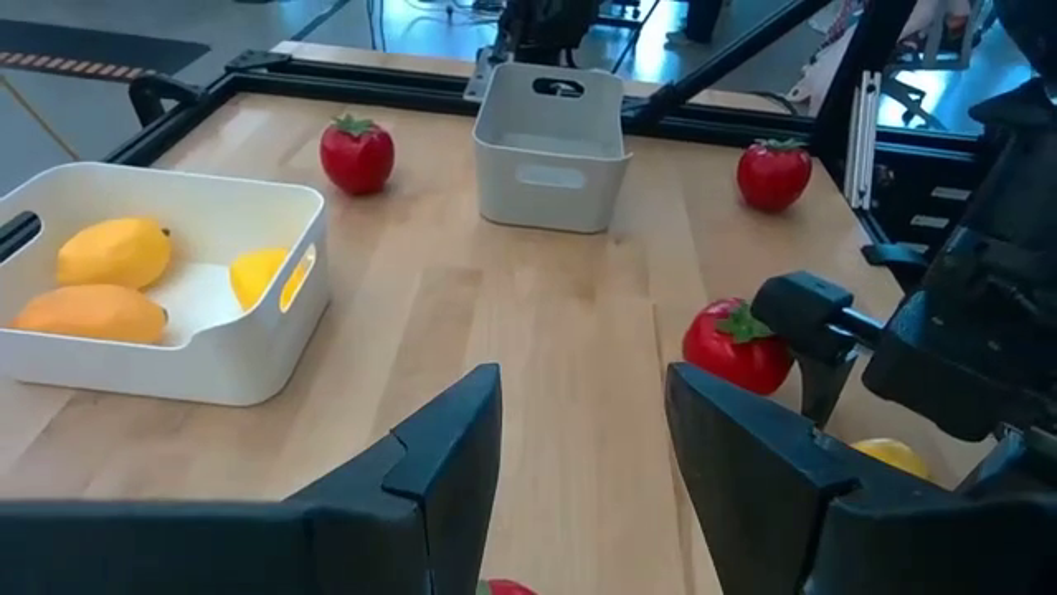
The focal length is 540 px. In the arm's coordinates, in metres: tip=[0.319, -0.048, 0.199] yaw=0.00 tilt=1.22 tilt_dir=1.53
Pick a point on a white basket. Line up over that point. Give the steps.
White basket: at (552, 159)
Where the gripper would land: below the picture
Error right in the picture ≈ 0.017 m
Error up in the picture ≈ 0.346 m
Picture right, in the arm's axes = (cos(yaw), sin(yaw)) = (cos(0.00), sin(0.00)) = (1.000, 0.000)
Picture up, in the arm's axes = (-sin(yaw), cos(yaw)) = (0.000, 1.000)
Move = error right · picture right + error up · picture up = 0.017 · (1.000, 0.000) + 0.346 · (0.000, 1.000) = (0.017, 0.346) m
New position = tip + move = (0.319, -0.048) + (0.017, 0.346) = (0.336, 0.298) m
Length of the move = √(0.017² + 0.346²) = 0.346 m
Lined up before the move (within 0.02 m)? 0.346 ≥ 0.02, so no
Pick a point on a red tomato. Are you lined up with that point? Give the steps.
Red tomato: at (732, 346)
Where the gripper would land: below the picture
Error right in the picture ≈ 0.125 m
Error up in the picture ≈ 0.160 m
Picture right, in the arm's axes = (cos(yaw), sin(yaw)) = (cos(0.00), sin(0.00)) = (1.000, 0.000)
Picture up, in the arm's axes = (-sin(yaw), cos(yaw)) = (0.000, 1.000)
Move = error right · picture right + error up · picture up = 0.125 · (1.000, 0.000) + 0.160 · (0.000, 1.000) = (0.125, 0.160) m
New position = tip + move = (0.319, -0.048) + (0.125, 0.160) = (0.444, 0.112) m
Length of the move = √(0.125² + 0.160²) = 0.203 m
Lined up (within 0.02 m)? 0.203 ≥ 0.02, so no
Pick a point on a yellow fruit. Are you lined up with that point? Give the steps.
Yellow fruit: at (119, 250)
Where the gripper would land: below the picture
Error right in the picture ≈ -0.279 m
Error up in the picture ≈ 0.228 m
Picture right, in the arm's axes = (cos(yaw), sin(yaw)) = (cos(0.00), sin(0.00)) = (1.000, 0.000)
Picture up, in the arm's axes = (-sin(yaw), cos(yaw)) = (0.000, 1.000)
Move = error right · picture right + error up · picture up = -0.279 · (1.000, 0.000) + 0.228 · (0.000, 1.000) = (-0.279, 0.228) m
New position = tip + move = (0.319, -0.048) + (-0.279, 0.228) = (0.040, 0.180) m
Length of the move = √((-0.279)² + 0.228²) = 0.360 m
Lined up (within 0.02 m)? 0.360 ≥ 0.02, so no
